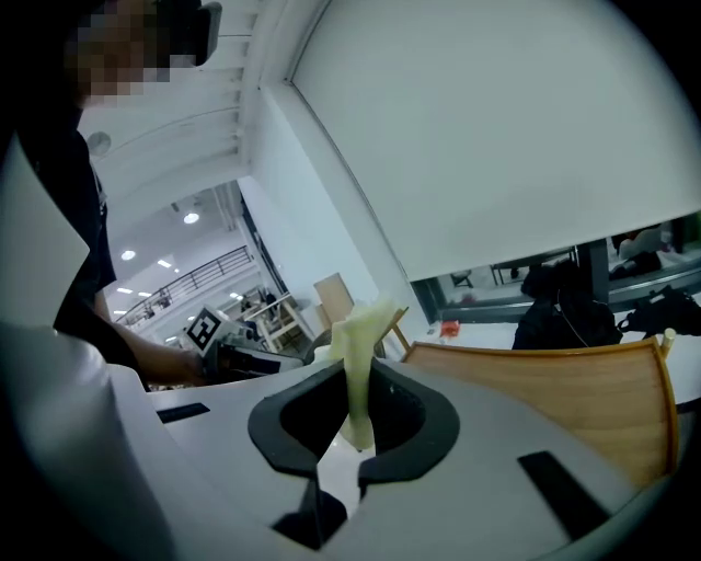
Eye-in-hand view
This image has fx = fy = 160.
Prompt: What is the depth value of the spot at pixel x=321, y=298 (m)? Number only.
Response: 1.598

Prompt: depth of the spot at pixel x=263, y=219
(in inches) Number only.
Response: 80.8

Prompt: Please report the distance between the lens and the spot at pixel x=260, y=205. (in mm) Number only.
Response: 1889

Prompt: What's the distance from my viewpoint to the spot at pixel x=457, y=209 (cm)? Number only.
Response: 57.0

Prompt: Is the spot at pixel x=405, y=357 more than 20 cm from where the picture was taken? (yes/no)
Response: Yes

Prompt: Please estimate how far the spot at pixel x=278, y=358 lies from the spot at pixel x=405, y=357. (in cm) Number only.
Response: 41.5

